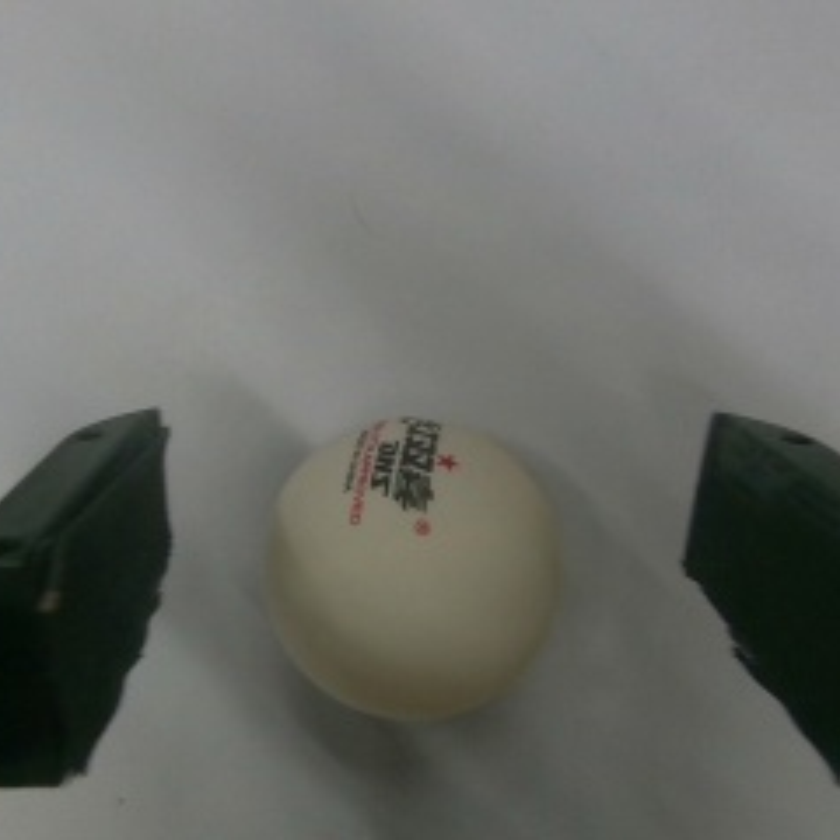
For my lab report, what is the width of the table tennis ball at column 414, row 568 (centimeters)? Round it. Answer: 4 cm
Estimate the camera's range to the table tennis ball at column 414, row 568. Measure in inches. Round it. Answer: 3 in
